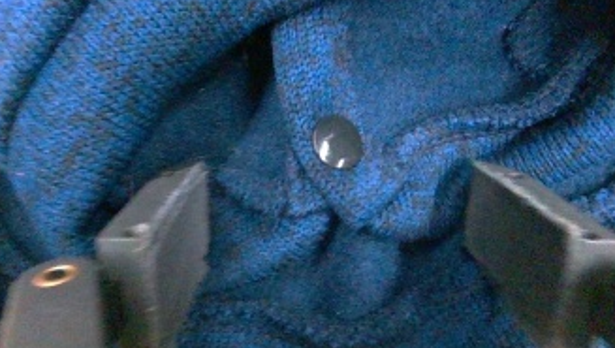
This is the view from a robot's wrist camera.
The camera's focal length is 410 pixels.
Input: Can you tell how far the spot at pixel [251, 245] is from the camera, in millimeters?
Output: 89 mm
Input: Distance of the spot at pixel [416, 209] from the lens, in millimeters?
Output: 97 mm
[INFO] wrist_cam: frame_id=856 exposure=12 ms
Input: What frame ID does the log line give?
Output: The log line gives a frame ID of 856.
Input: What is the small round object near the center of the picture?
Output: A shiny snap or button
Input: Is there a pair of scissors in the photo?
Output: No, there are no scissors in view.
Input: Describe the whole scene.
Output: A crumpled blue knit garment with darker flecks fills the view, with a shiny round fastener near the middle. Gray gripper fingers reach in from the lower left and the right side, close to the fabric.
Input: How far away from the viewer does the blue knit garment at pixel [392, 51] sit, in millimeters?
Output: 98 mm
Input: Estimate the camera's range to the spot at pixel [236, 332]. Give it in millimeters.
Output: 90 mm
